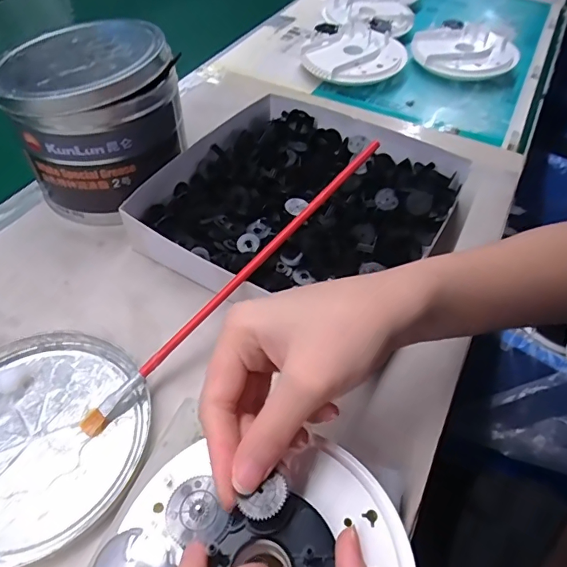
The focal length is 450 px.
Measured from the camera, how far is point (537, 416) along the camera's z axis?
0.497 meters

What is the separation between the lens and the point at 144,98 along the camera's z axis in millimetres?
314

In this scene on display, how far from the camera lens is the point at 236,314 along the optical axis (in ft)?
0.646

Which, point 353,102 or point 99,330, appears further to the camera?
point 353,102

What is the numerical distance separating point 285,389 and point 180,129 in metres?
0.269

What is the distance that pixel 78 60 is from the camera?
1.050ft

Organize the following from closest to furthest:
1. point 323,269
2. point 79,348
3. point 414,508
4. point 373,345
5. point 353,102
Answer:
point 373,345, point 414,508, point 79,348, point 323,269, point 353,102

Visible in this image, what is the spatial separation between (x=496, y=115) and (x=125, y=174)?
0.393 metres

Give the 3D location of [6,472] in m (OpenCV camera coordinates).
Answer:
(-0.150, 0.102, 0.251)

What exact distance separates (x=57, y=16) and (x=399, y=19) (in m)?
1.675

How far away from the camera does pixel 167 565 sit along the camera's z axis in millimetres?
185

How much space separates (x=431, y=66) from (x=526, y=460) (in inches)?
18.47

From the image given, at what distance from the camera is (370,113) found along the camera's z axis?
48.6cm

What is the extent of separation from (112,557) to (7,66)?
0.326 m

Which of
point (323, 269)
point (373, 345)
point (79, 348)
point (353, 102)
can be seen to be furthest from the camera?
point (353, 102)

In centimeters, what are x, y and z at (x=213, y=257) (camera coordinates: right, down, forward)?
(-5.1, -1.9, 33.2)

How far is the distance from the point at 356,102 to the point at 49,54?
0.999 ft

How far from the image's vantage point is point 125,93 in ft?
0.999

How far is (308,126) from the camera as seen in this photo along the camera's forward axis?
42.4 cm

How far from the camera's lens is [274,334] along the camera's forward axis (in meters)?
0.185

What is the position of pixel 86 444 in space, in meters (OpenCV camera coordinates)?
(-0.111, 0.091, 0.262)

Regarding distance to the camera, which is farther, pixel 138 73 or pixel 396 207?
pixel 396 207

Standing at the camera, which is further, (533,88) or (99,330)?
(533,88)
